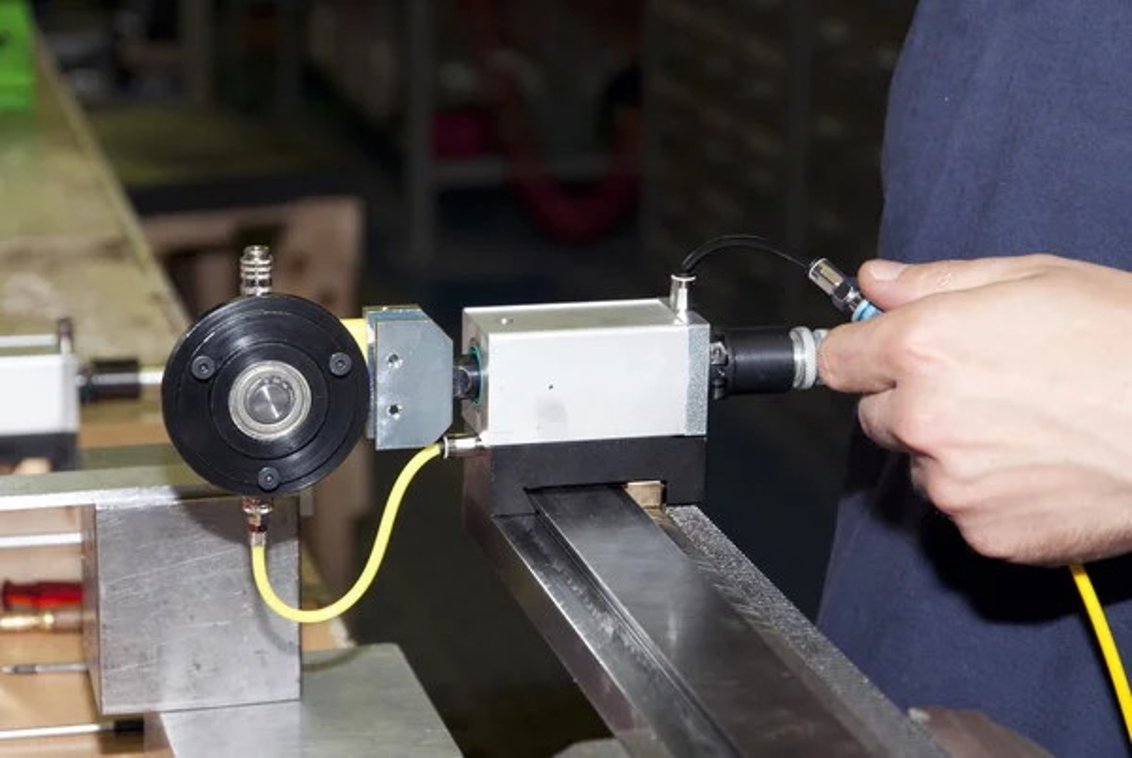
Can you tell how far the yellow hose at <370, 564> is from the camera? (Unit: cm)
~94.7 centimetres
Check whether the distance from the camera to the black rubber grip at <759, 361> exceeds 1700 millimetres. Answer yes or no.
no
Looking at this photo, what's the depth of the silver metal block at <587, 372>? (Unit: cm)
~92.8 centimetres
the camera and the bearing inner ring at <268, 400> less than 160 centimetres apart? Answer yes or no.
yes
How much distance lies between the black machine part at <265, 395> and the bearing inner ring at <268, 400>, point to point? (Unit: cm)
~0.2 centimetres
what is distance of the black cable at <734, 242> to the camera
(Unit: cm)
~100.4 centimetres
